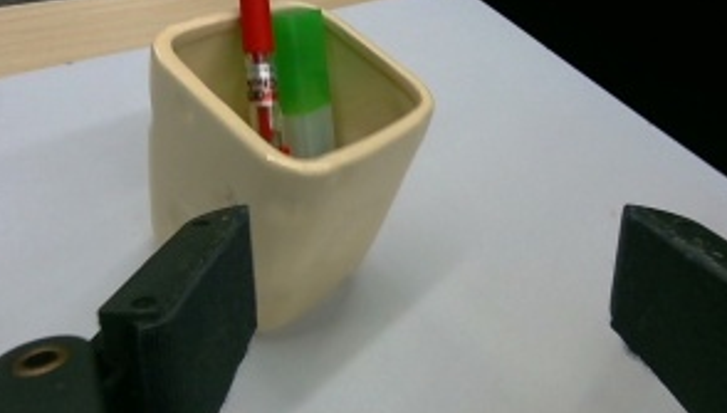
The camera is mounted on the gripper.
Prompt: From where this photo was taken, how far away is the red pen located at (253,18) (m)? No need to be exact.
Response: 0.20

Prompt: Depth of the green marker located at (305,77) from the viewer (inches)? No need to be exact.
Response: 9

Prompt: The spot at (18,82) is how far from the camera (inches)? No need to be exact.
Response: 12

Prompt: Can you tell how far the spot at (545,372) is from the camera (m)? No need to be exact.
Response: 0.27

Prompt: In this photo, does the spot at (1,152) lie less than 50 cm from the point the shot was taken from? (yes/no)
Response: Yes.

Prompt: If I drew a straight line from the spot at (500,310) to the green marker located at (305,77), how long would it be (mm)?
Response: 165

